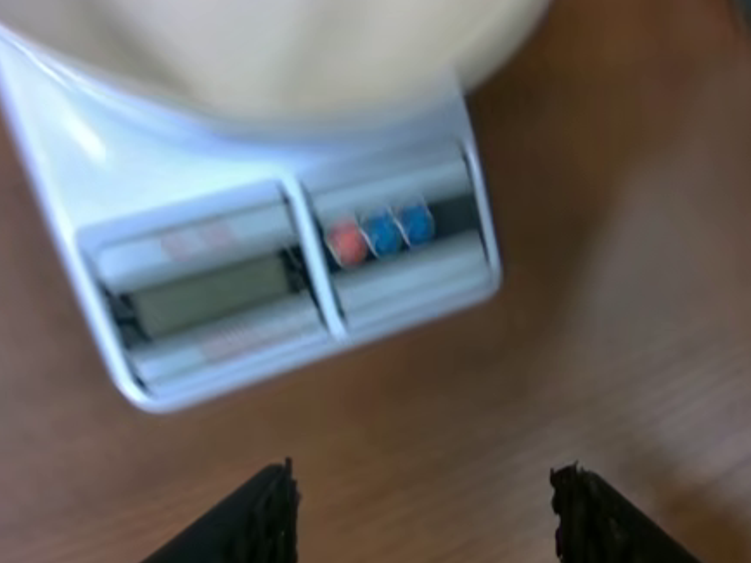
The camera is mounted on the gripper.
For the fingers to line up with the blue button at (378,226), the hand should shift 23 millimeters to the left.
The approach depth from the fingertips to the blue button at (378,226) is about 136 millimeters.
